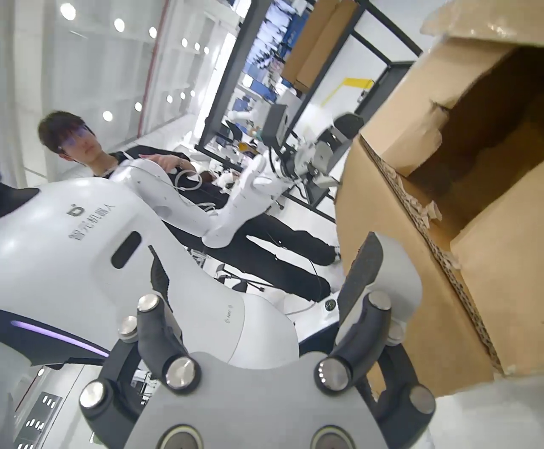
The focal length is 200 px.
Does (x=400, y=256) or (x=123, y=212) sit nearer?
(x=400, y=256)

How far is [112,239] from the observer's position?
0.929 ft

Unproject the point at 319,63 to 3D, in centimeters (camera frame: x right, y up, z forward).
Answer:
(19.4, 59.9, 72.4)

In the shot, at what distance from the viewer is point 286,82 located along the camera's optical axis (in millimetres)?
842

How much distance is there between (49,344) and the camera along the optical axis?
23.0 cm

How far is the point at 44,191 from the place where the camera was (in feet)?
0.93

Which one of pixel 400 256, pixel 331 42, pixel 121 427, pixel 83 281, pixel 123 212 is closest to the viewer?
pixel 121 427

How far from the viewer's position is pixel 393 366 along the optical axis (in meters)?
0.07

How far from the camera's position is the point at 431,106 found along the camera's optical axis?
0.18 meters

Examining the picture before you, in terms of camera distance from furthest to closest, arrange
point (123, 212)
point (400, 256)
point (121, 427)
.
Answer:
point (123, 212) > point (400, 256) > point (121, 427)

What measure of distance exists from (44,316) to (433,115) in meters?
0.45

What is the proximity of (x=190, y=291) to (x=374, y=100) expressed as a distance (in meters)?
1.11

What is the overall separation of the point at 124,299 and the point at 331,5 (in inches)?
40.53

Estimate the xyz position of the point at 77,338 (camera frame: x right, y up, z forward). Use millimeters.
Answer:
(-226, -133, 236)

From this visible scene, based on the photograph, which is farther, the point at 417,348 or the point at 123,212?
the point at 123,212

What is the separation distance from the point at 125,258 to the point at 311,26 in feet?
3.05

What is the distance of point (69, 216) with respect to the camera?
0.27 m

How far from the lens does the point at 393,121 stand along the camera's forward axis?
0.22 m

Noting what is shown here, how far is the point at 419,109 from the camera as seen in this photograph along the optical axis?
0.632 feet

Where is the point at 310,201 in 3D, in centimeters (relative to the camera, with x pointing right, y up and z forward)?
(21.2, 11.5, 101.4)

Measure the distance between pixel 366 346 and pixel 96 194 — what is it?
1.289 ft

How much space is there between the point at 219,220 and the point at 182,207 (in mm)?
114

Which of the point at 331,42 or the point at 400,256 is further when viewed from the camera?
the point at 331,42
